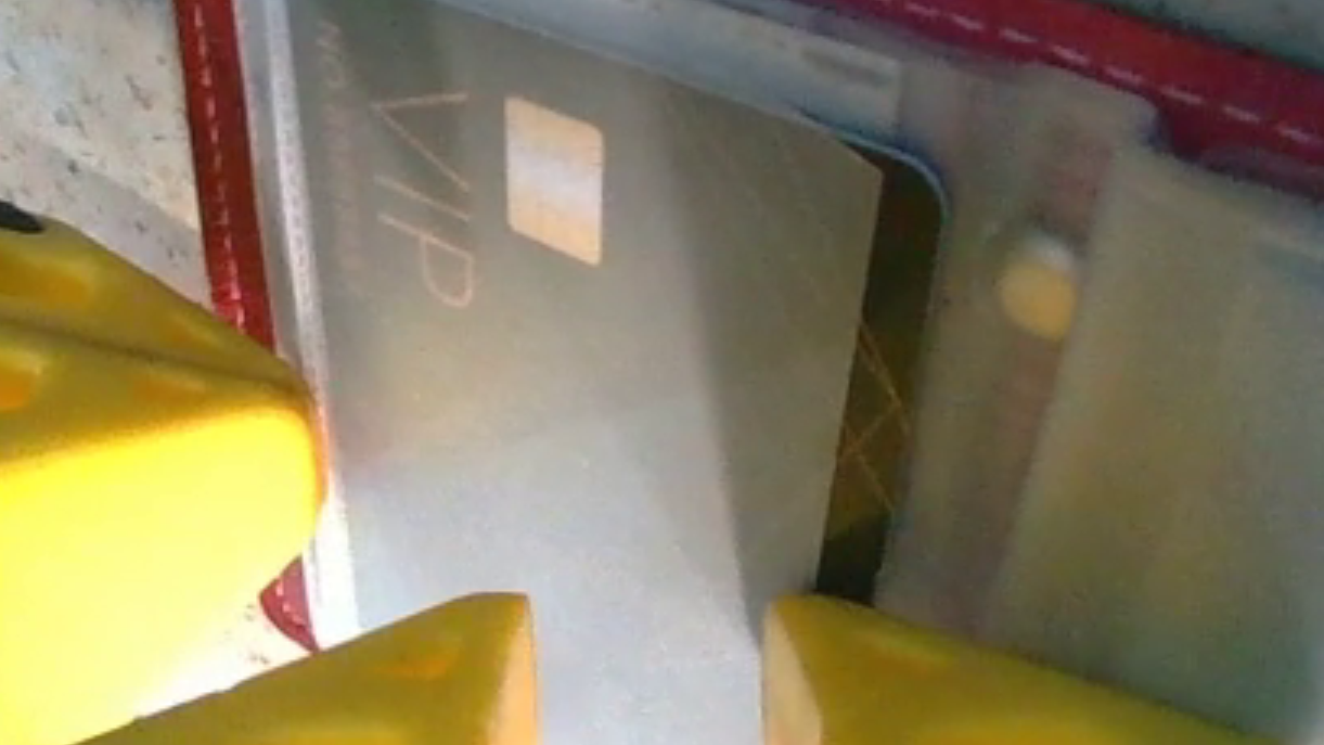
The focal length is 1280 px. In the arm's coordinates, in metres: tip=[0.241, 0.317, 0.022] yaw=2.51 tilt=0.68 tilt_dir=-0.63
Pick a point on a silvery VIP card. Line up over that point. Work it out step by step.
Silvery VIP card: at (531, 369)
Spot straight below the gripper: (704, 608)
Error right in the image ≈ -0.016 m
Error up in the image ≈ 0.015 m
Image right, in the arm's axes = (cos(yaw), sin(yaw)) = (cos(2.51), sin(2.51)) = (-0.807, 0.590)
Image up, in the arm's axes = (-sin(yaw), cos(yaw)) = (-0.590, -0.807)
Move = error right · image right + error up · image up = -0.016 · (-0.807, 0.590) + 0.015 · (-0.590, -0.807) = (0.004, -0.022) m
New position = tip + move = (0.241, 0.317) + (0.004, -0.022) = (0.245, 0.295) m
Distance to move = √(0.004² + (-0.022)²) = 0.022 m
Lined up before the move (within 0.02 m)? 0.022 ≥ 0.02, so no
